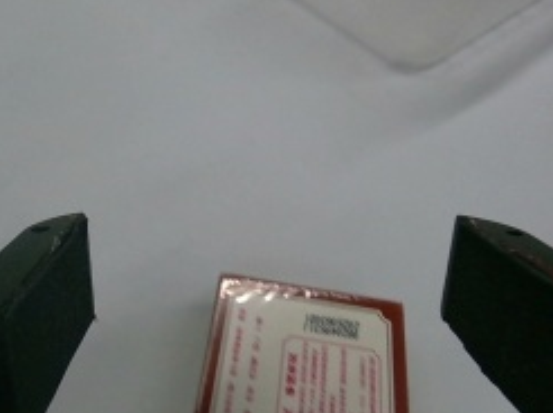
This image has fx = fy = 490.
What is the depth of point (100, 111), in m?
0.230
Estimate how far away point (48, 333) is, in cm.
7.9
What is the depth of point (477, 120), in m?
0.239
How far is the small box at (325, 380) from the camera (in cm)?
13.6
